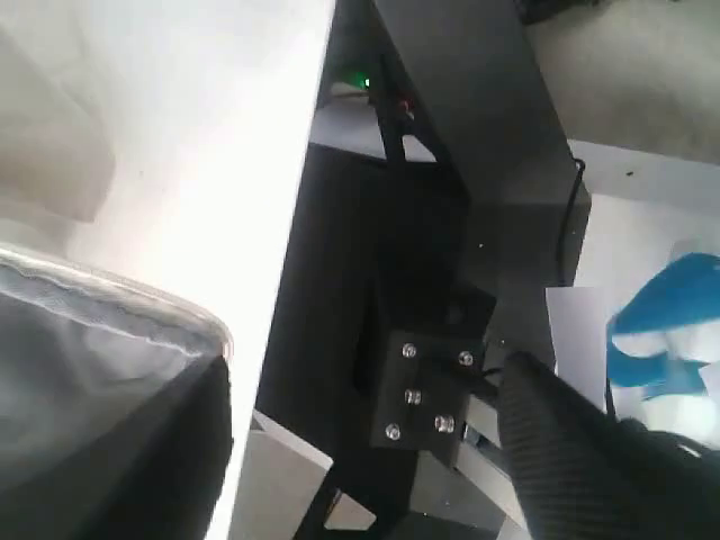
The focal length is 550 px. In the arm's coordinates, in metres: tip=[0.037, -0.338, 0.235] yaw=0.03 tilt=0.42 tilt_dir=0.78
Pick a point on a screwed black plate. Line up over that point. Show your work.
Screwed black plate: pixel (429, 394)
Going straight down, the gripper lands at: (250, 275)
Gap right in the picture: about 0.102 m
Gap up in the picture: about -0.073 m
Picture right, in the arm's axes = (cos(yaw), sin(yaw)) = (cos(0.03), sin(0.03)) = (1.000, 0.030)
Picture up, in the arm's axes = (-sin(yaw), cos(yaw)) = (-0.030, 1.000)
Move = gap right * picture right + gap up * picture up = 0.102 * (1.000, 0.030) + (-0.073) * (-0.030, 1.000) = (0.104, -0.070) m
Target = tip + move = (0.037, -0.338) + (0.104, -0.070) = (0.141, -0.408) m
Distance to move = sqrt(0.104^2 + (-0.070)^2) = 0.125 m
Already lined up (within 0.02 m)? 0.125 >= 0.02, so no
